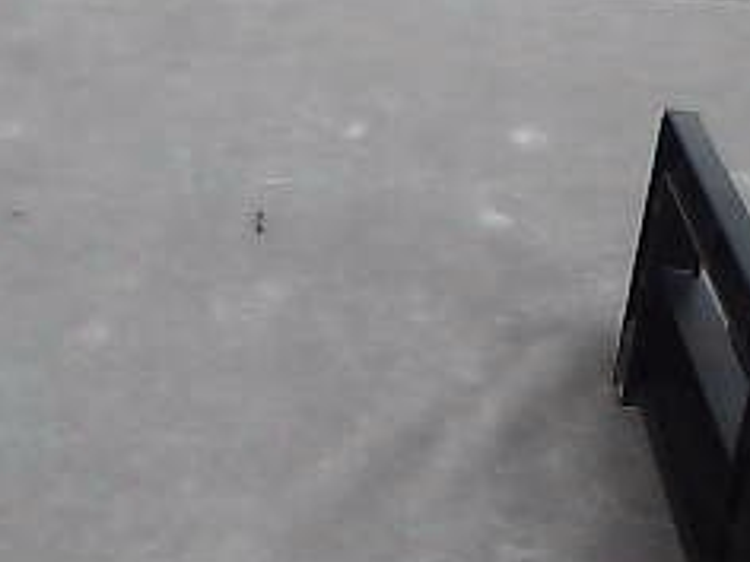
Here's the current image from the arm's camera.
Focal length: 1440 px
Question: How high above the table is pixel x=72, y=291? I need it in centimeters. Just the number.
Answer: 0

